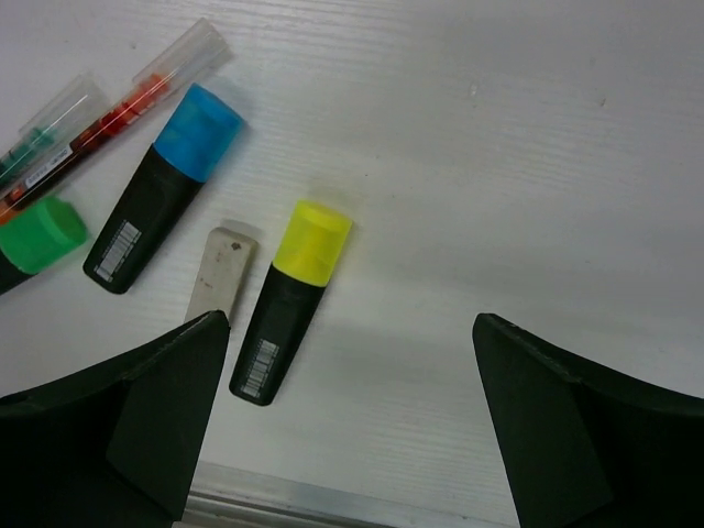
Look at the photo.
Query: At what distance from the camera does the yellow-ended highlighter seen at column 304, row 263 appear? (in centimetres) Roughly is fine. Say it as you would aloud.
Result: nineteen centimetres
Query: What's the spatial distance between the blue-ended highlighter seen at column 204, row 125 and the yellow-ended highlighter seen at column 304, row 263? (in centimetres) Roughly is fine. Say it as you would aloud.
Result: seven centimetres
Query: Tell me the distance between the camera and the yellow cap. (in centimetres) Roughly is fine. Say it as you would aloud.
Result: nineteen centimetres
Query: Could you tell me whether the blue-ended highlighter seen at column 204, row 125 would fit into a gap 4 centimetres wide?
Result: yep
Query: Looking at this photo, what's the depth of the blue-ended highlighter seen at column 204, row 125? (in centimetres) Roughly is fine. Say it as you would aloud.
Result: eighteen centimetres
